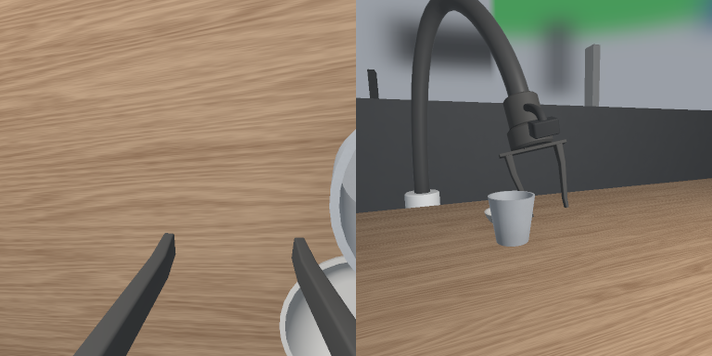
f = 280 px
* **estimated 3D distance, the spot at (230,336) to the spot at (12,293):** 183 millimetres
* **the spot at (91,24) to the spot at (201,65) straight line:** 76 millimetres
* **farther from camera (the spot at (201,65) vs the spot at (75,119)):** the spot at (75,119)
